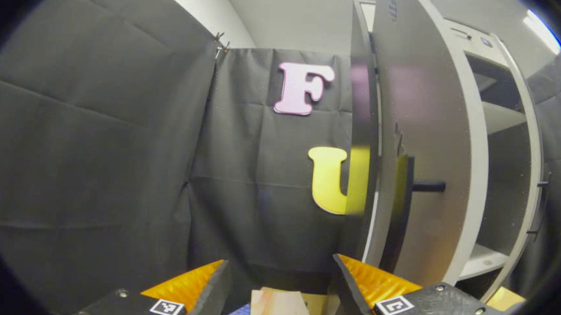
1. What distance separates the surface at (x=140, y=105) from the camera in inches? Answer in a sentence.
The surface at (x=140, y=105) appears at a camera distance of 24.3 in.
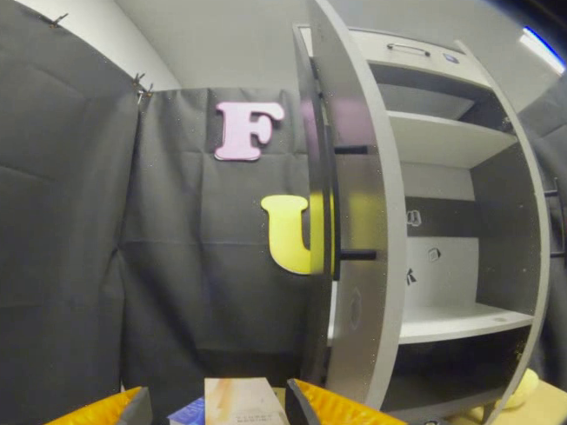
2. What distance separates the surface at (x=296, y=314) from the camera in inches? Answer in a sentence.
The surface at (x=296, y=314) appears at a camera distance of 34.5 in.
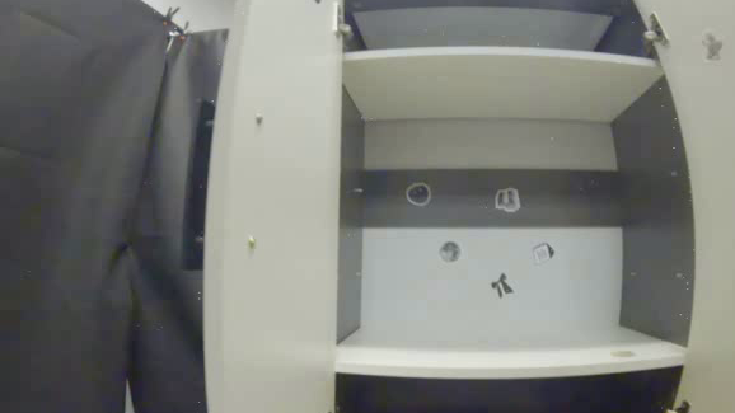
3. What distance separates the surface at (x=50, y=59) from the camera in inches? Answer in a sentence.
The surface at (x=50, y=59) appears at a camera distance of 29.9 in.
